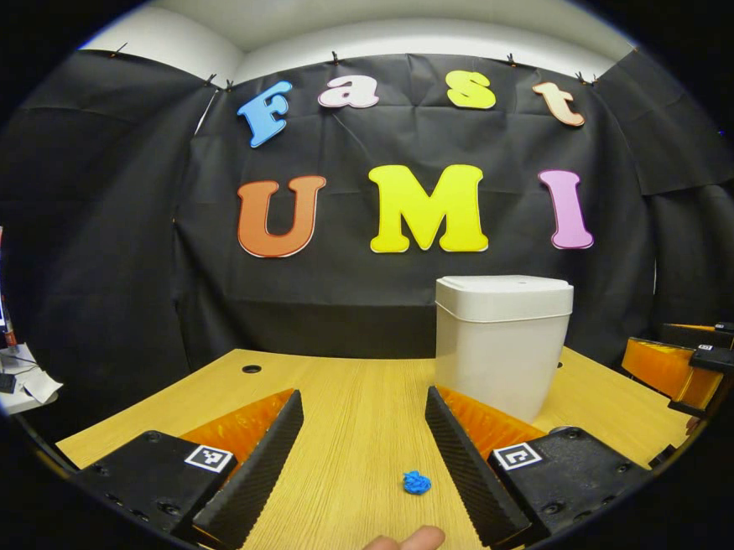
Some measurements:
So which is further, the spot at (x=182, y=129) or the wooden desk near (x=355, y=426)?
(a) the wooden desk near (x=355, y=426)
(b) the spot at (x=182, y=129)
b
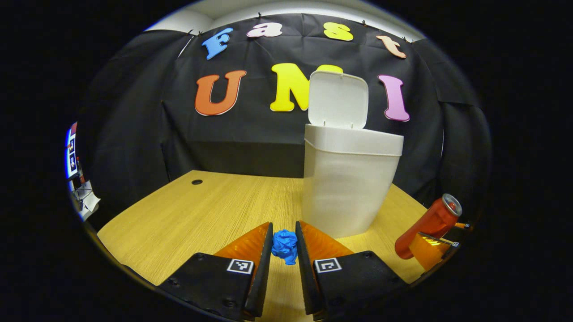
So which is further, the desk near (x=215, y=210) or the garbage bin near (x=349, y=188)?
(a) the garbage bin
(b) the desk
b
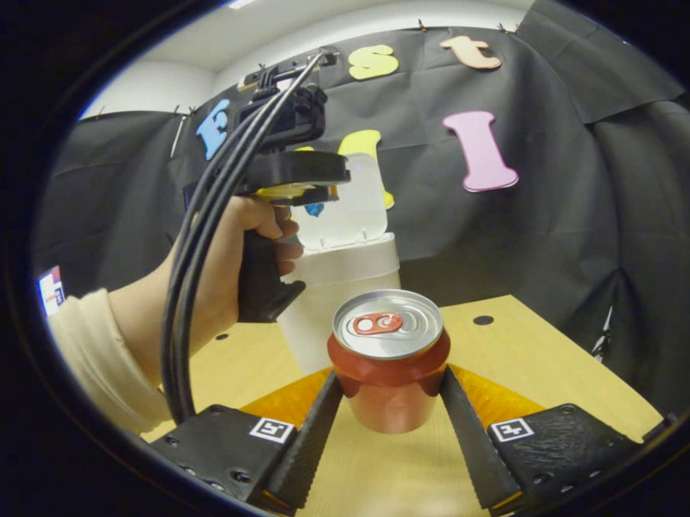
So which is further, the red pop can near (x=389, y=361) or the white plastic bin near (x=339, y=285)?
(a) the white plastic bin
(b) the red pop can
a
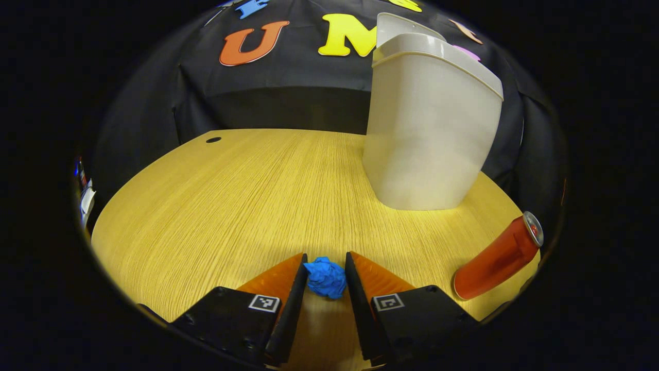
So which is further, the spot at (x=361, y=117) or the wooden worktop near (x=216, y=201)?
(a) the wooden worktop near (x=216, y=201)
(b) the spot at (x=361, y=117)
b
